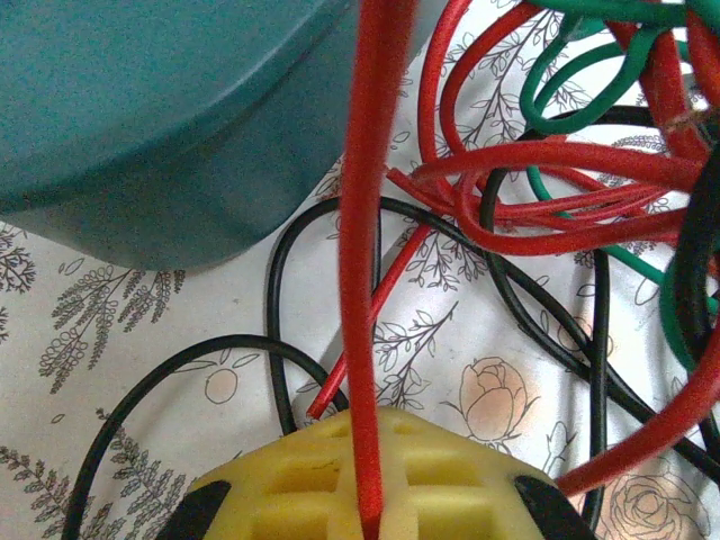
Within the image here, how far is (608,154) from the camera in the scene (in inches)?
2.14

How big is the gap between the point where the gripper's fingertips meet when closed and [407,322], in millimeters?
28

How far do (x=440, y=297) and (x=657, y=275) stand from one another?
52mm

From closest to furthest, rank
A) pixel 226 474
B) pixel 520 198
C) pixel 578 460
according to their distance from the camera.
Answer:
pixel 226 474 → pixel 578 460 → pixel 520 198

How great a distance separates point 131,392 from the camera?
104mm

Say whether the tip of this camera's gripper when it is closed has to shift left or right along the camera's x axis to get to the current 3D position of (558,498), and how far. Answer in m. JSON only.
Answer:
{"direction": "right", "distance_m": 0.024}

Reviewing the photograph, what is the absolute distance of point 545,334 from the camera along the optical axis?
0.342 feet

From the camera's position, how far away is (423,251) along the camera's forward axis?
0.115 meters

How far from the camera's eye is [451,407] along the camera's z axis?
0.103m

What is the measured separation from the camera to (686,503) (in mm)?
94

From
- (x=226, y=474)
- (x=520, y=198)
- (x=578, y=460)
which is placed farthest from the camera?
(x=520, y=198)

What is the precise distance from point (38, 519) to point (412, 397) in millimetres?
90

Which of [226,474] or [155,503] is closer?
[226,474]

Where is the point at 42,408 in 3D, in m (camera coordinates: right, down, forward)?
(-0.079, 0.034, 0.107)

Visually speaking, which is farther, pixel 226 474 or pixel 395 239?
pixel 395 239

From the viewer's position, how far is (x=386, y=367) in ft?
0.348

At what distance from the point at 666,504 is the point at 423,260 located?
0.249ft

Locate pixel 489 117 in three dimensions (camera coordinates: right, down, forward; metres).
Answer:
(0.036, -0.044, 0.126)

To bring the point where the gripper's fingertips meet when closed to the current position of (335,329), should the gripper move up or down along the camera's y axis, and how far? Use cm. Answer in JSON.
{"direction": "up", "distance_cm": 2.0}

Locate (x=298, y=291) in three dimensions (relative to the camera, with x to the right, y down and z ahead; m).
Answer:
(-0.017, 0.005, 0.113)

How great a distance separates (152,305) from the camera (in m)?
0.114

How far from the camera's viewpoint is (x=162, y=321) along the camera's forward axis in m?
0.112

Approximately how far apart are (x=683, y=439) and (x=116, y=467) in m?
0.129

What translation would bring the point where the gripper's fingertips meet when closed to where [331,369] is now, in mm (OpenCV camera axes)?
(-10, -10, 13)

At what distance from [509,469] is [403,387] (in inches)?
1.61

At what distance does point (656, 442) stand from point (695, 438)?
53 mm

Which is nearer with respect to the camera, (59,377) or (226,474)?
(226,474)
